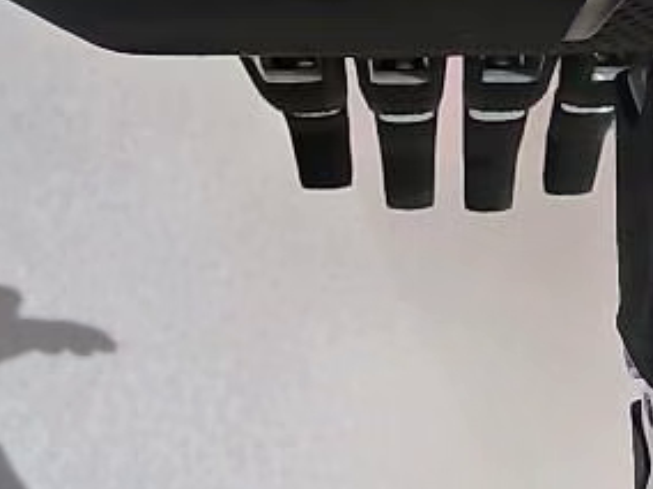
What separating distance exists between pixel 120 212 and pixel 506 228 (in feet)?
1.548

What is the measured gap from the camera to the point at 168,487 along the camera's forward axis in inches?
24.46

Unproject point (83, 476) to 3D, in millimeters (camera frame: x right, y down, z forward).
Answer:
(-176, 173, 589)

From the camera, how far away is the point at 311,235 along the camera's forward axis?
748 mm

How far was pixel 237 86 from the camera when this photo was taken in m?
0.739

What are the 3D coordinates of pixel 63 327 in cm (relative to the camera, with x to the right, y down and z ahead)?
(-19.5, 6.3, 60.4)

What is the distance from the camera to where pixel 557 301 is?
0.937 metres

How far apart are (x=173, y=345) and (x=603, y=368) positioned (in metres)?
0.596

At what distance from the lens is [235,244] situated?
0.700 m

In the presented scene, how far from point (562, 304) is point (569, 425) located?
0.157 m

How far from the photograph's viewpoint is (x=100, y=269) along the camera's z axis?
629 millimetres

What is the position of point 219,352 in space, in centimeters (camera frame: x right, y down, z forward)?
(-9.0, 9.4, 66.8)

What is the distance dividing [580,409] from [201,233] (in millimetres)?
543

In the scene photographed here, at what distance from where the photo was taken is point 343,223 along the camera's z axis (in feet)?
2.535

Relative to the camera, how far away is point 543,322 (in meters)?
0.914

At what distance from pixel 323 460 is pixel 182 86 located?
0.368 metres

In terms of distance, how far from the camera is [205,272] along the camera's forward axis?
678mm

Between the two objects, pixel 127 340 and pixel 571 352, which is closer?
pixel 127 340

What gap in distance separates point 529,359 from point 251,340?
0.376 meters
